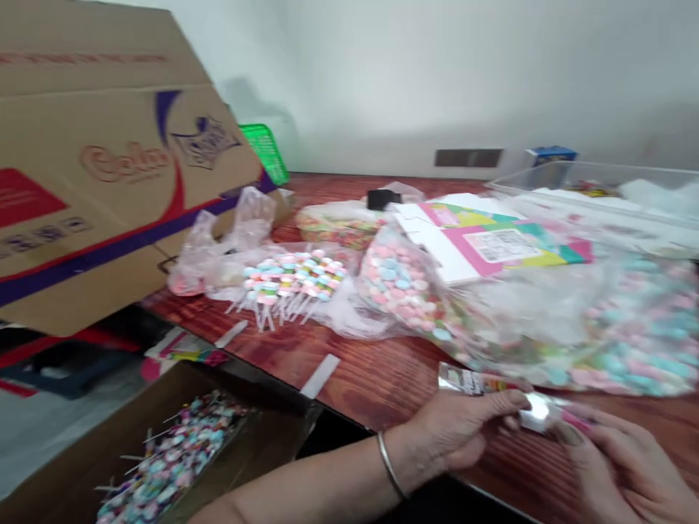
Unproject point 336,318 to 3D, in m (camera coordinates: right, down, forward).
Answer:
(-0.024, 0.140, 0.428)

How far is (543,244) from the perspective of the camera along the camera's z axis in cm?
42.2

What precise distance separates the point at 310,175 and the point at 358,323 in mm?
1180

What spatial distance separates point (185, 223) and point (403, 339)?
1.946 feet

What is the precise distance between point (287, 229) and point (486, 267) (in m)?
0.63

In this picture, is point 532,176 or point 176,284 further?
point 532,176

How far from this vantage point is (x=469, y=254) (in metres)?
0.40

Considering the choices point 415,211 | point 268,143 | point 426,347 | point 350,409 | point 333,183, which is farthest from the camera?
point 333,183

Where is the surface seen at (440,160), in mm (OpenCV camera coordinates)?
(403, -595, 1001)

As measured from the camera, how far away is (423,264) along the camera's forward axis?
1.293 feet

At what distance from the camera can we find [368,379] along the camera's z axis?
0.37 metres

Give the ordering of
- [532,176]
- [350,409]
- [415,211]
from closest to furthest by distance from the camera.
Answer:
[350,409]
[415,211]
[532,176]

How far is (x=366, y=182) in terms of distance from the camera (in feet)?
3.92

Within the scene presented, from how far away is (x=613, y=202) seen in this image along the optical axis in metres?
0.50

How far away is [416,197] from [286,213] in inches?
17.47

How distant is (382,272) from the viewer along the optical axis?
424mm

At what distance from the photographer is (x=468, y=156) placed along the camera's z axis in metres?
0.94

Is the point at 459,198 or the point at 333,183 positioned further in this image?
the point at 333,183

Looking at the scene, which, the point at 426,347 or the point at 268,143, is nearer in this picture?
the point at 426,347

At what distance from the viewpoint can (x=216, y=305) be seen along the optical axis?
1.784ft

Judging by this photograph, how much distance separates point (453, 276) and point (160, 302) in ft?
2.21

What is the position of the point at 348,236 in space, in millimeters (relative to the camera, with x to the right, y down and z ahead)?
(-1, -91, 615)

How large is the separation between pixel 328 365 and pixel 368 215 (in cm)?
45.8
